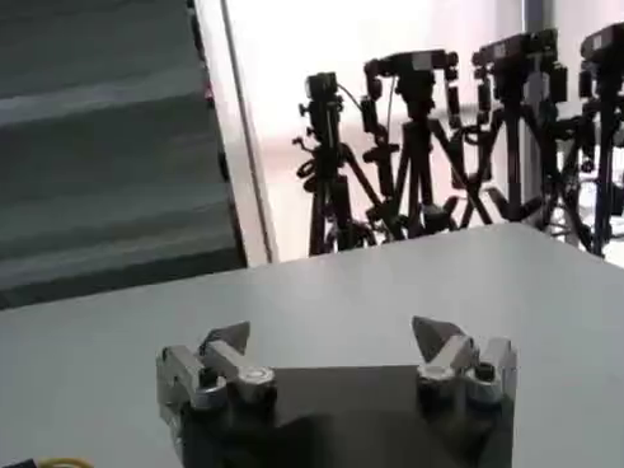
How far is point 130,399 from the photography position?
0.306 meters

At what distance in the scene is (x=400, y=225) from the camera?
1163mm

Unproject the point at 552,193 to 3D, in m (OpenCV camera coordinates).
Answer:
(0.662, -0.110, 1.138)

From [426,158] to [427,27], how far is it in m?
0.625

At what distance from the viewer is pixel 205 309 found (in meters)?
0.438

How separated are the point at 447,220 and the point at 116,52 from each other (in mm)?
1111

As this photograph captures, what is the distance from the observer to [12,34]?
125.8 cm

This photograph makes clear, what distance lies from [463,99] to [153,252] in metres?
1.151

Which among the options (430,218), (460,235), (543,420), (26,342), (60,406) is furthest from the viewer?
(430,218)

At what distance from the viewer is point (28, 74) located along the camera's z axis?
1.282 meters

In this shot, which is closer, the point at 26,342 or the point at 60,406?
the point at 60,406

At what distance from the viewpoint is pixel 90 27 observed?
1.264 meters

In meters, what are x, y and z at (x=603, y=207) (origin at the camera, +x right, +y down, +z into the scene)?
(0.825, -0.073, 1.162)

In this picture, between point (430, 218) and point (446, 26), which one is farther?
point (446, 26)

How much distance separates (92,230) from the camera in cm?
130.6

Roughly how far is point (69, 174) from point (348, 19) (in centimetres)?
105.2

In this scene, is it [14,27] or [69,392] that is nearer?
[69,392]

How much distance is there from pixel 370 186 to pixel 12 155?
1091 millimetres

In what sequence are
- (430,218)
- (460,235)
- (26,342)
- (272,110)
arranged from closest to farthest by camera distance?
(26,342), (460,235), (430,218), (272,110)

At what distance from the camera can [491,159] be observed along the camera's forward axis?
4.323 feet

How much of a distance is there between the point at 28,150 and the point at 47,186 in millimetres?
116

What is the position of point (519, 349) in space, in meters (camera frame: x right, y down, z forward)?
(0.145, 0.081, 0.288)

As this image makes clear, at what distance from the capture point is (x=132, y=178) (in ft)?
4.357
